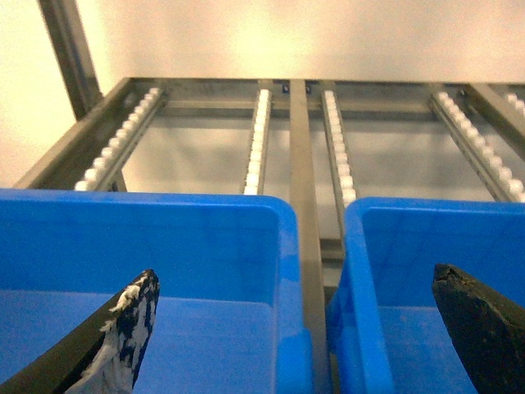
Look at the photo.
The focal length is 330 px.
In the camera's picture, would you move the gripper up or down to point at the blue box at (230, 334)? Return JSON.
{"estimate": "down"}

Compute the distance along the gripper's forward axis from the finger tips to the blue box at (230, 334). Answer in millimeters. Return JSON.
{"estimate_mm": 168}

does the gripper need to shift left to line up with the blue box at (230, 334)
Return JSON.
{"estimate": true}

